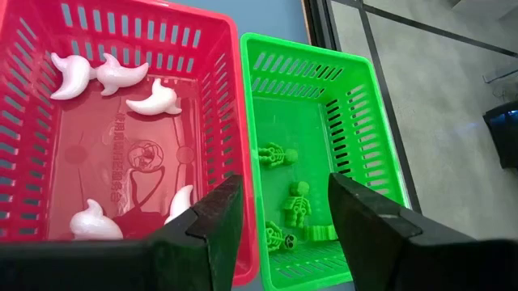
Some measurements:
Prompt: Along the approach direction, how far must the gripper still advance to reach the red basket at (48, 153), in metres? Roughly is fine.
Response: The red basket at (48, 153): 0.04 metres.

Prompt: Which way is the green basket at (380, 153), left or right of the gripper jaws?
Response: Right, that's it.

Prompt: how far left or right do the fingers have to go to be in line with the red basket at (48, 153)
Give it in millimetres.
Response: Roughly 128 millimetres left.

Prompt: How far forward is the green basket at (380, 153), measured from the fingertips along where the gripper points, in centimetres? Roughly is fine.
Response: 8 centimetres forward.

